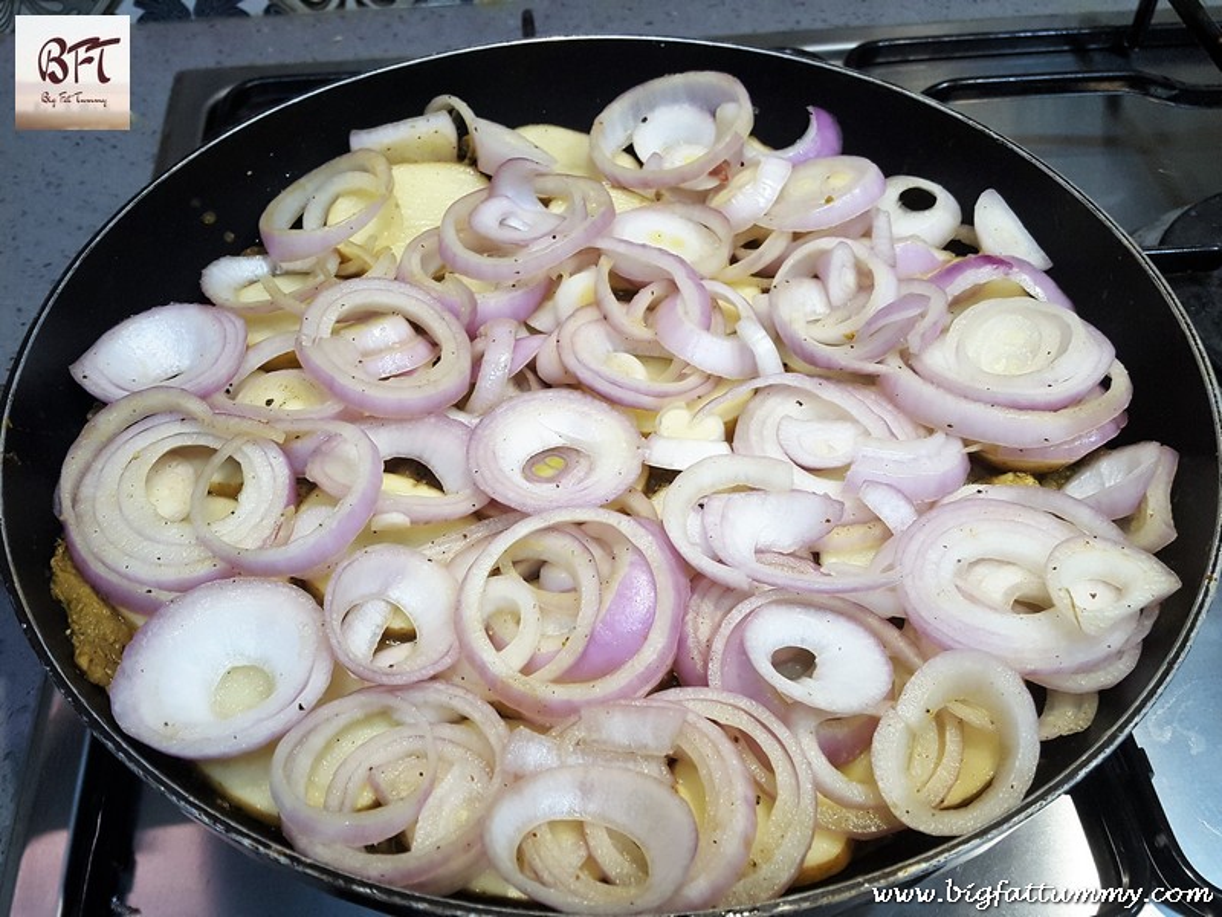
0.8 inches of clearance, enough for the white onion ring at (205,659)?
no
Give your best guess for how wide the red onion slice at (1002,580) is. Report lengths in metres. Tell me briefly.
The red onion slice at (1002,580) is roughly 0.055 metres across.
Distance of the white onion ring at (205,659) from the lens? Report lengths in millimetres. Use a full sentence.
From where the picture was taken, the white onion ring at (205,659) is about 331 millimetres away.
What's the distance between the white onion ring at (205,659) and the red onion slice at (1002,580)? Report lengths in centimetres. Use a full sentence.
A straight line from the white onion ring at (205,659) to the red onion slice at (1002,580) would be 18.2 centimetres long.
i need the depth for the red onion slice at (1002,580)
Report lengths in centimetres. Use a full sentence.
The distance between the lens and the red onion slice at (1002,580) is 34.4 centimetres.
